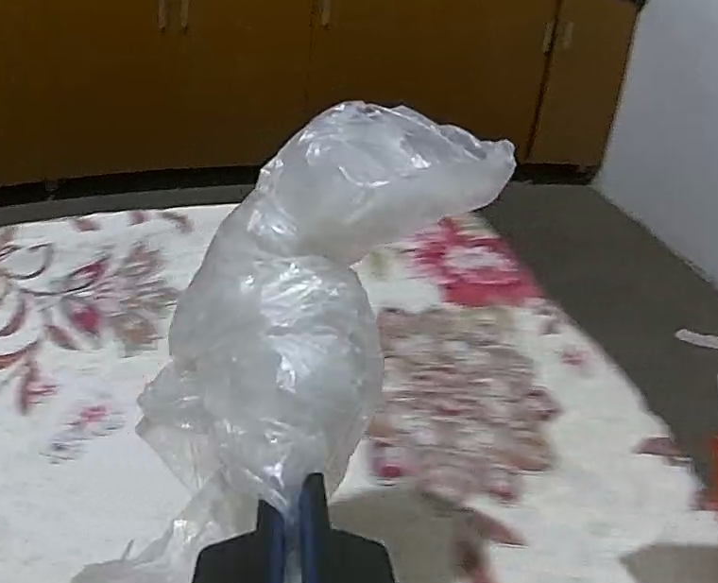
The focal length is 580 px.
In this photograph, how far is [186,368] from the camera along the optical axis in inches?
5.31

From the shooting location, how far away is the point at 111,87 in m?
1.389

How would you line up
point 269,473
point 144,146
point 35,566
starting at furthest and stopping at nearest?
point 144,146 > point 35,566 > point 269,473

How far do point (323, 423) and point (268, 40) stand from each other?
5.072ft

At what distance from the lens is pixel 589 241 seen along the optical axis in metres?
1.721

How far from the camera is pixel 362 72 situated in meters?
1.608

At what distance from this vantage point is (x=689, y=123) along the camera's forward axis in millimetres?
1647

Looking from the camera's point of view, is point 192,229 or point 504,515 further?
point 192,229

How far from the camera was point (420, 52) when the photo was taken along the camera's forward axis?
1630mm

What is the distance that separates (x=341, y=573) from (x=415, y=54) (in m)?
1.725

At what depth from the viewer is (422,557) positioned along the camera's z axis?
8.66 inches

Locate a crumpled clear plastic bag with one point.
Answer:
[285,322]

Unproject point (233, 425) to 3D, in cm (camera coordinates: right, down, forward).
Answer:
(-2.6, 2.8, 11.7)

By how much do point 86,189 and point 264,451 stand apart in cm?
166.7

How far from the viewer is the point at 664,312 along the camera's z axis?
1.445 meters

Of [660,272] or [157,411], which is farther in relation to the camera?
[660,272]

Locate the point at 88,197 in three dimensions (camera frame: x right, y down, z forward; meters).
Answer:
(-0.776, -0.291, 1.544)

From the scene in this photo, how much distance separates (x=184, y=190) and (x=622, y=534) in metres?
1.576
